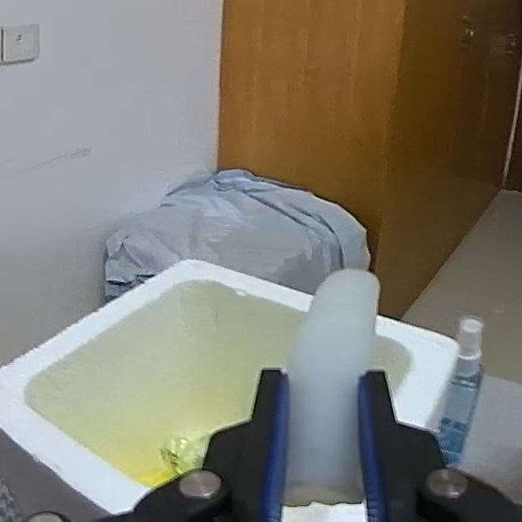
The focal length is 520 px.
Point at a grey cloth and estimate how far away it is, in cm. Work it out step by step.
Location: (236, 220)
Opposite edges: (110, 236), (363, 228)
Size in the image = √((363 − 110)² + (236 − 228)²) = 253 px
Actual size ≈ 69.0 cm
Distance from the camera = focal length × actual size / size in the image = 520 × 69.0 / 253 = 141.8 cm
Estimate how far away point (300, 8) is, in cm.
135.2
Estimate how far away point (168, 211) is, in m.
1.42
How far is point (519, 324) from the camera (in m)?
2.01
